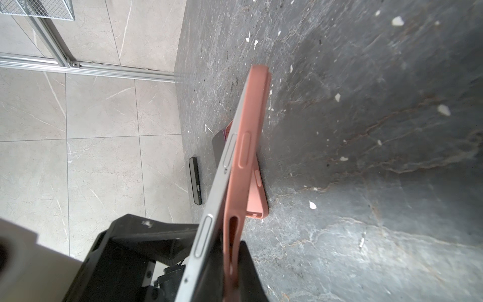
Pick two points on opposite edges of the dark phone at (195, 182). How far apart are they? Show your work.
Physical size ≈ 14.8 cm
Endpoints: (192, 157), (198, 204)
Size in pixels = √((198 − 192)² + (204 − 157)²) = 47 px
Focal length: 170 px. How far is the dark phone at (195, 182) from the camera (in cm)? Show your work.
Distance from the camera = focal length × physical size ÷ size in pixels = 170 × 14.8 ÷ 47 = 53.5 cm
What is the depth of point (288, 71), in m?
0.184
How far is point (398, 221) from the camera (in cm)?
11.1
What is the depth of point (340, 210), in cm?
14.5
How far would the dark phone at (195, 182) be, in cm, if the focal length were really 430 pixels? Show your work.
Distance from the camera = focal length × physical size ÷ size in pixels = 430 × 14.8 ÷ 47 = 135.4 cm
